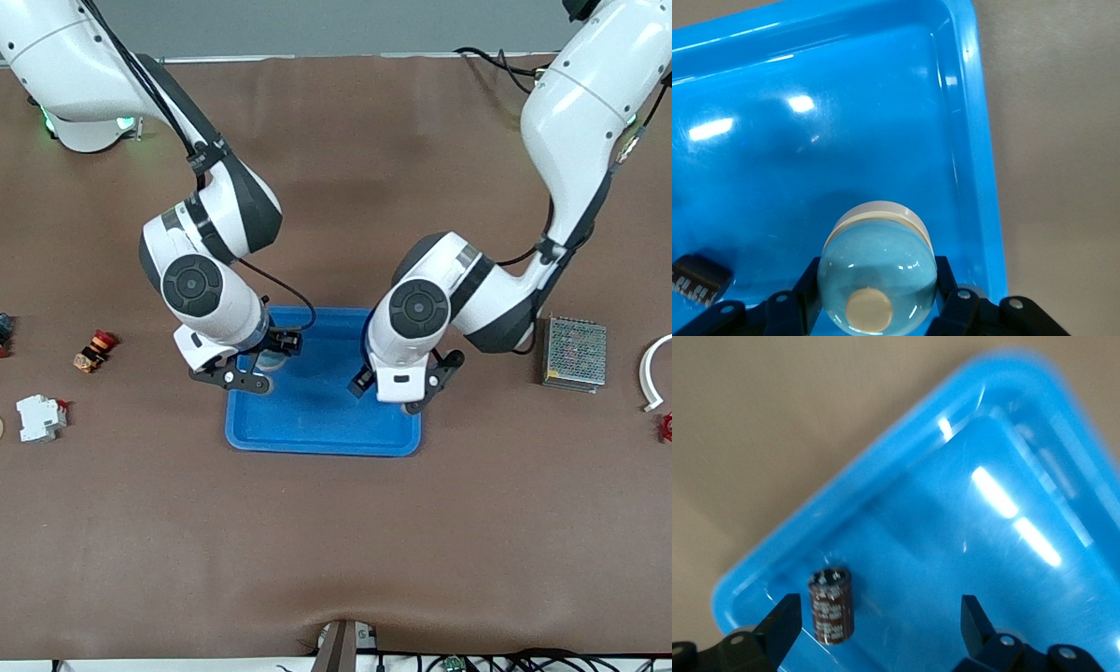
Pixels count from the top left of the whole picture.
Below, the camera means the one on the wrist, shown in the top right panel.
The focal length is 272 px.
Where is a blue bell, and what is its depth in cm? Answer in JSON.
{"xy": [880, 275], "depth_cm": 11.4}
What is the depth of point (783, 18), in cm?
16.7
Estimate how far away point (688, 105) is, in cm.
21.9
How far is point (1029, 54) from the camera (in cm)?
19.0
